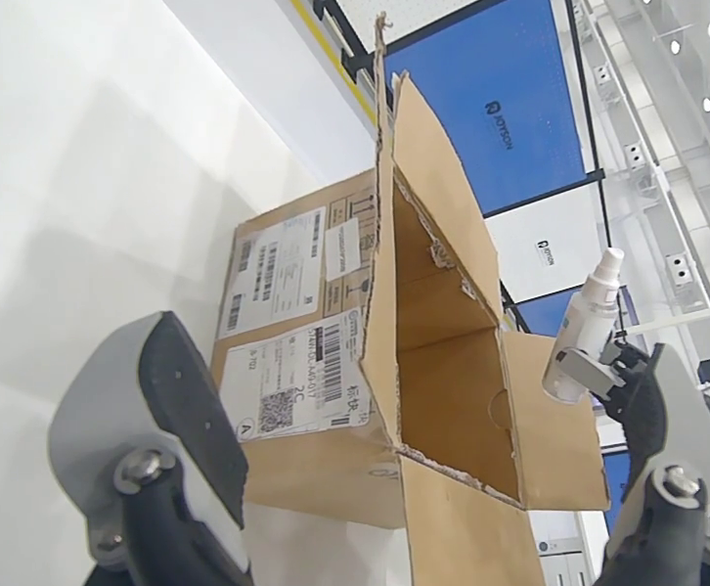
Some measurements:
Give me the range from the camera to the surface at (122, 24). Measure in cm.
about 39.5 centimetres

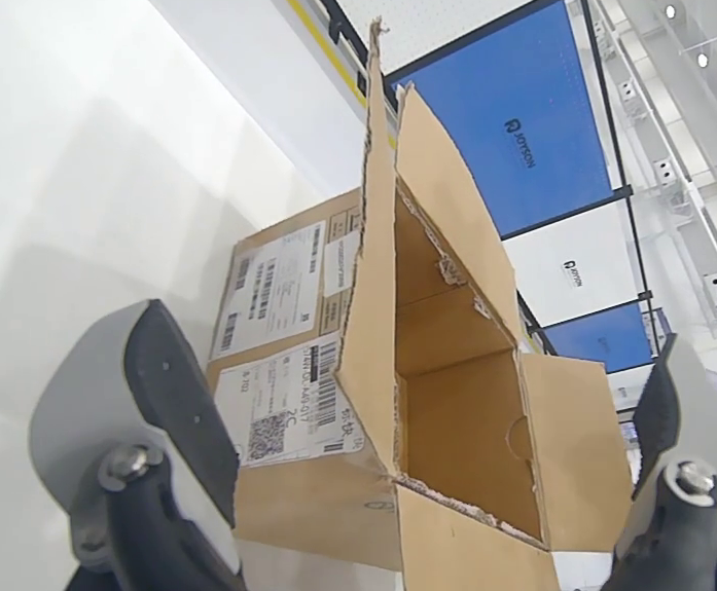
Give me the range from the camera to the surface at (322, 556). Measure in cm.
about 41.5 centimetres

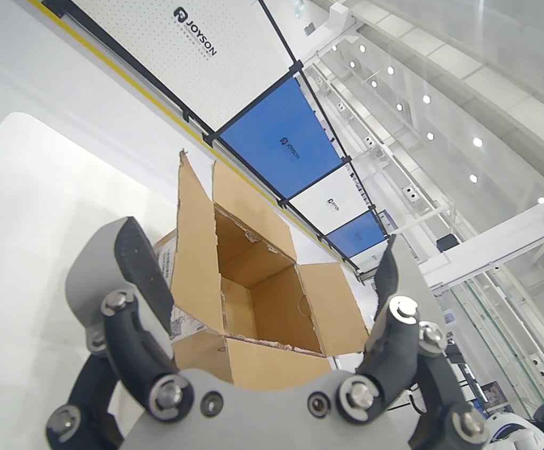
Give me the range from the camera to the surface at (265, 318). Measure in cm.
about 62.2 centimetres

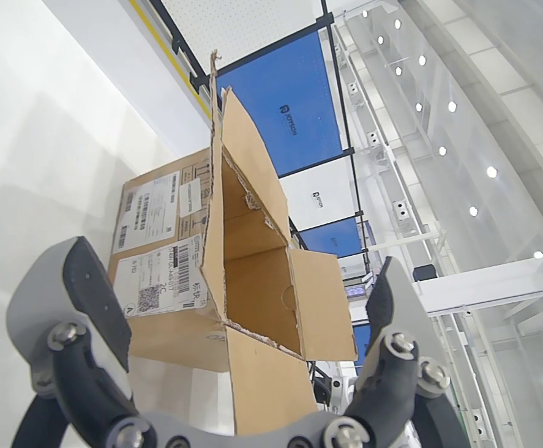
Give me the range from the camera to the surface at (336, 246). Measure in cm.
about 541.3 centimetres

